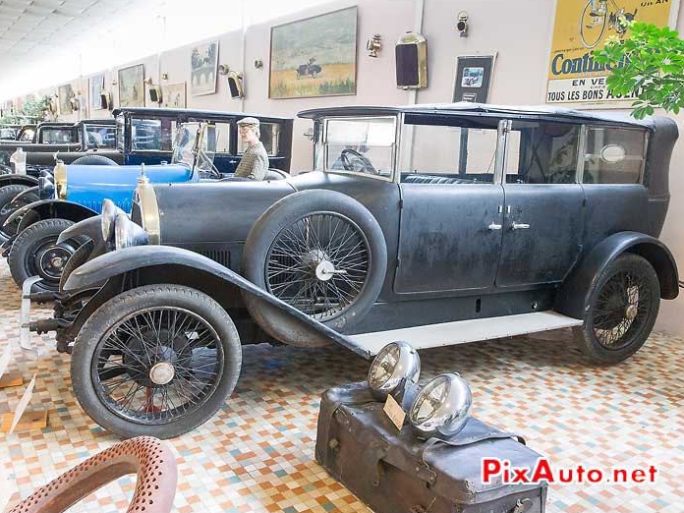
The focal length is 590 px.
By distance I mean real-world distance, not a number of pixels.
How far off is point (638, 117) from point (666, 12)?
1.98 m

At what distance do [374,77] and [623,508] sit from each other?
16.4 ft

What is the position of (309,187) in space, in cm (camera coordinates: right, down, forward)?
(-17, -36, 311)

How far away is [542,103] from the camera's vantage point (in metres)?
4.76

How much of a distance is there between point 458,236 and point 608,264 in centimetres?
100

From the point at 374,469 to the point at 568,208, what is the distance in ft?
7.13

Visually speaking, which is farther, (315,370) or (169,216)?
(315,370)

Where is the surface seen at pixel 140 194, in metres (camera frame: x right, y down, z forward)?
(-0.97, -0.30, 2.81)

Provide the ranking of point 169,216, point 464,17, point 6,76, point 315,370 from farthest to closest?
point 464,17 > point 315,370 > point 169,216 > point 6,76

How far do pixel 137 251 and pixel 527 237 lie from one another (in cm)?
212

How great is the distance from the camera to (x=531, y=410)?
2.93m

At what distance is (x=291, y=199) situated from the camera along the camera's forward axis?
2.65m

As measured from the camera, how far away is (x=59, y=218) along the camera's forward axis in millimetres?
4617

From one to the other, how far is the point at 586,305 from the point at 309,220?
1785 mm

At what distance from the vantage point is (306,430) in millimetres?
2596

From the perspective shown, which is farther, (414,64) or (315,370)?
(414,64)

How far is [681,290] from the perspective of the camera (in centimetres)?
421

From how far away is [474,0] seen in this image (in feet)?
15.3

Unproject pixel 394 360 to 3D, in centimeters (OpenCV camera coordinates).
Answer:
(19, 38, 220)

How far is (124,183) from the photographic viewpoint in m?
5.17

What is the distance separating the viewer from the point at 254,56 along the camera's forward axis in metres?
7.53

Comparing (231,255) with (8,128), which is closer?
(231,255)

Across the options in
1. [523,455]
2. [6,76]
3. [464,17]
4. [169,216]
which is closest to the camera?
[6,76]
